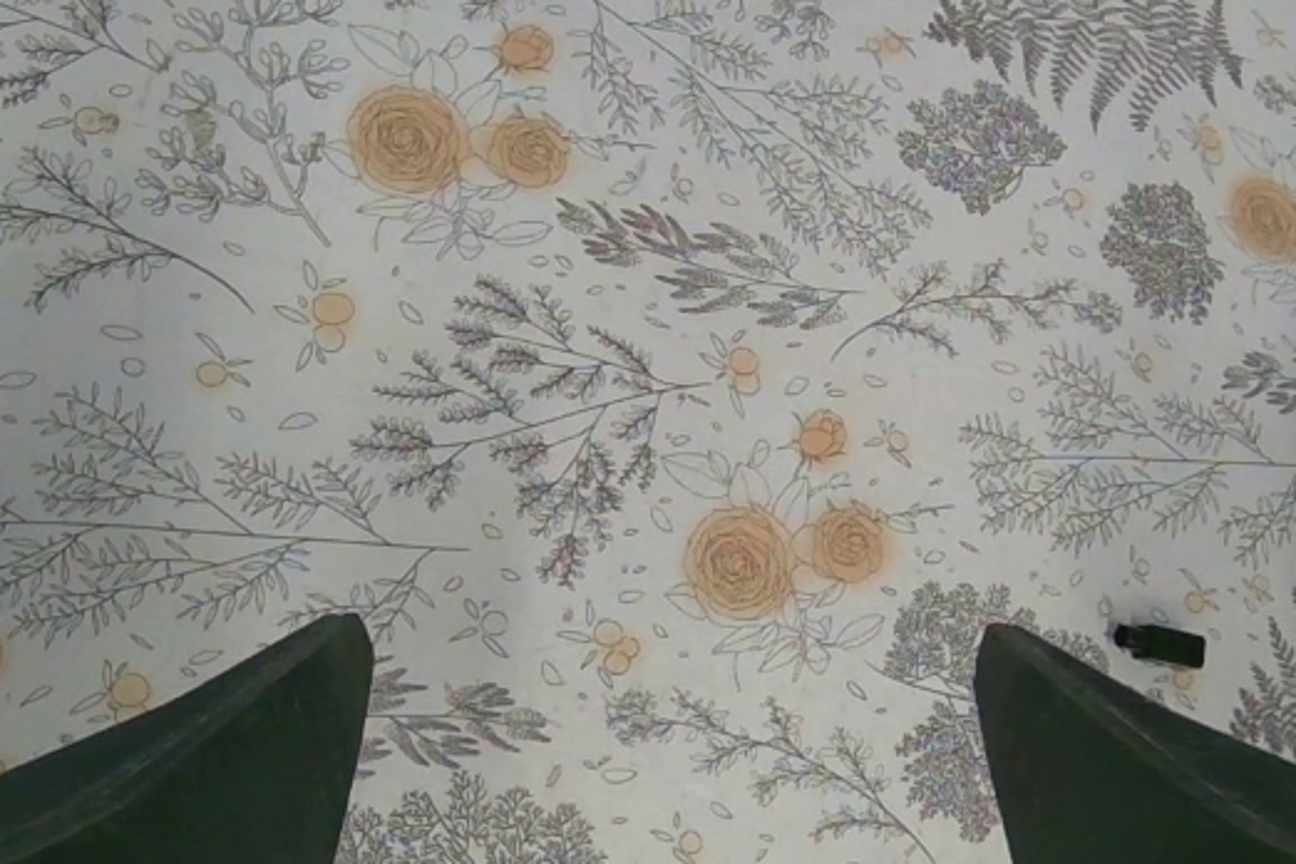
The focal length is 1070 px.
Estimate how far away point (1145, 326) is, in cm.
43.1
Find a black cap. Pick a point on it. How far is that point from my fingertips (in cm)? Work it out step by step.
Where the fingertips would meet: at (677, 640), depth ≈ 14.9 cm
Black cap: at (1158, 641), depth ≈ 39.3 cm
Forward = object depth - fingertip depth = 39.3 - 14.9 = 24.4 cm
Right of the fingertips ≈ 17.4 cm
Down from the fingertips ≈ 3.2 cm
Total distance = sqrt(forward^2 + right^2 + down^2) = sqrt(24.4^2 + 17.4^2 + 3.2^2) = 30.1 cm
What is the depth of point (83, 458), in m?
0.32
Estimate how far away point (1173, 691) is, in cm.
40.3
